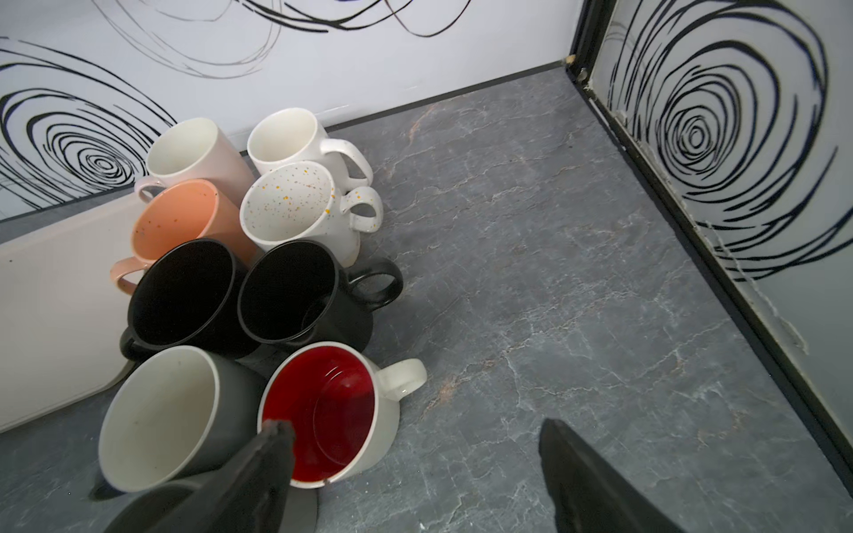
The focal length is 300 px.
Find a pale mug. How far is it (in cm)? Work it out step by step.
Pixel: (288, 137)
Edge pixels: (249, 135), (364, 158)
Size in the image = √((364 − 249)² + (158 − 135)²) = 117 px
Physical size ≈ 12.9 cm
Depth = focal length × physical size ÷ size in the image = 300 × 12.9 ÷ 117 = 33.1 cm
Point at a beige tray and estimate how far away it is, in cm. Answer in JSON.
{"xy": [63, 308], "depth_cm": 37.8}
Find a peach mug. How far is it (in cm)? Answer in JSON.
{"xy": [191, 212], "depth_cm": 32.3}
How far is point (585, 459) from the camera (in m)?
0.073
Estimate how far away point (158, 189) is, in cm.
33.7
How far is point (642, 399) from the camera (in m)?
0.240
